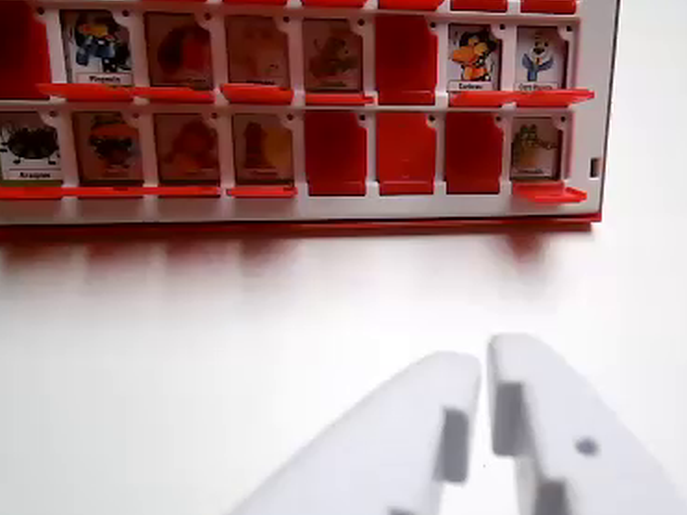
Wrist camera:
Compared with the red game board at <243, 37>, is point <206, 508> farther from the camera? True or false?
false

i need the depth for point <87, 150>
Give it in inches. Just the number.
11.2

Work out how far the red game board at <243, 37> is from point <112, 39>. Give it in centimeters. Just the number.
5.1

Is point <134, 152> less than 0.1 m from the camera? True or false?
false

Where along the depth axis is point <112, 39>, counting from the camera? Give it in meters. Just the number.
0.274

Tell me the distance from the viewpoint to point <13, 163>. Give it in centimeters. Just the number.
28.6

